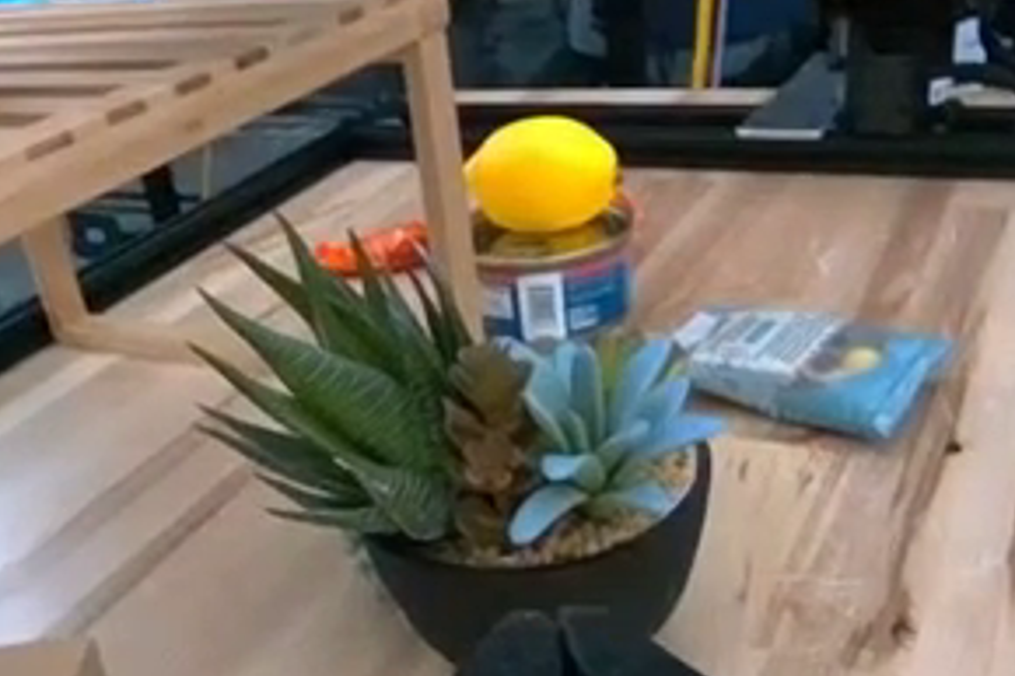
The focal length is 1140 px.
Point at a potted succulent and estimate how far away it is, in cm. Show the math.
Location: (502, 460)
Edges: (236, 391), (694, 545)
Size in pixels = sqrt((694 - 236)^2 + (545 - 391)^2) = 483 px
True size: about 12.9 cm
Distance from the camera = focal length * true size / size in pixels = 1140 * 12.9 / 483 = 30.4 cm
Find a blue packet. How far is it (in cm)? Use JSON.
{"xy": [827, 373], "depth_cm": 42.8}
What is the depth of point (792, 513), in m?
0.390
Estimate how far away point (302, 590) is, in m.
0.394
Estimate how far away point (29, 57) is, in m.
0.384
